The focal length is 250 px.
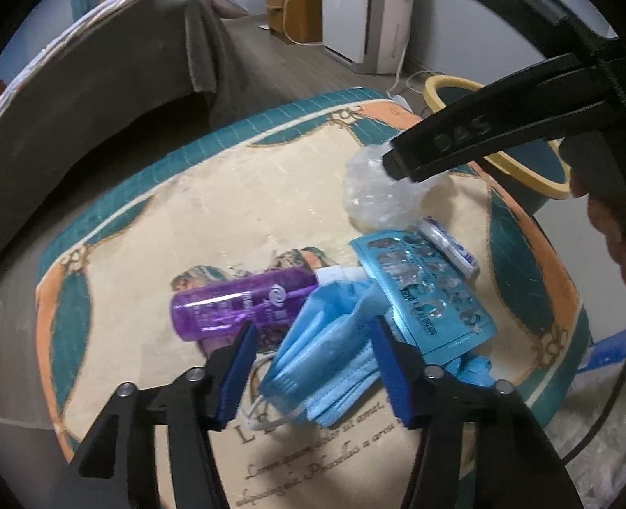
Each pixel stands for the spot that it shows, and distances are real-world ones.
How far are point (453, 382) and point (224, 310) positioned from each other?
0.116 meters

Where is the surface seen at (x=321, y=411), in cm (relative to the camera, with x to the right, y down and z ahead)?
(0.4, 8.2, 11.5)

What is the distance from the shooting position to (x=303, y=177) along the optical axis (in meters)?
0.210

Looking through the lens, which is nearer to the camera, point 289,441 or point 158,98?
point 289,441

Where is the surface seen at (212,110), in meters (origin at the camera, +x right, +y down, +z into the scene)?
(-0.270, -0.387, 0.563)

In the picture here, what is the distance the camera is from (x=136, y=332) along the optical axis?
0.150 metres

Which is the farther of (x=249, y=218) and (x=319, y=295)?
(x=249, y=218)

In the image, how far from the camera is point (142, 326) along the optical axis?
0.499 ft

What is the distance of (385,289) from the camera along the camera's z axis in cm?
13.0

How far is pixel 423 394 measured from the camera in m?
0.064

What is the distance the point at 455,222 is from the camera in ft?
0.596

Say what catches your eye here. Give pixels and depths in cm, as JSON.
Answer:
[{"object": "patterned rug", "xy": [217, 204], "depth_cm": 20.0}, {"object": "small white packet", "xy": [449, 245], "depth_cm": 15.7}, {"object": "blue face mask", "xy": [324, 360], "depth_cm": 11.7}, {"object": "blue blister pack", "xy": [423, 290], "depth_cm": 13.1}, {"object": "purple bottle", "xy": [242, 305], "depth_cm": 13.2}]

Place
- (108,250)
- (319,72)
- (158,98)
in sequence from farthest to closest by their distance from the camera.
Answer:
1. (319,72)
2. (158,98)
3. (108,250)

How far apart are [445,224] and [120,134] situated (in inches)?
43.41

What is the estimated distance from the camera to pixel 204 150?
22.3 centimetres

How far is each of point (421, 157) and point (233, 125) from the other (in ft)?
0.748

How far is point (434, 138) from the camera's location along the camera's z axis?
2.89 inches

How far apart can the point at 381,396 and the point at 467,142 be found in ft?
0.454
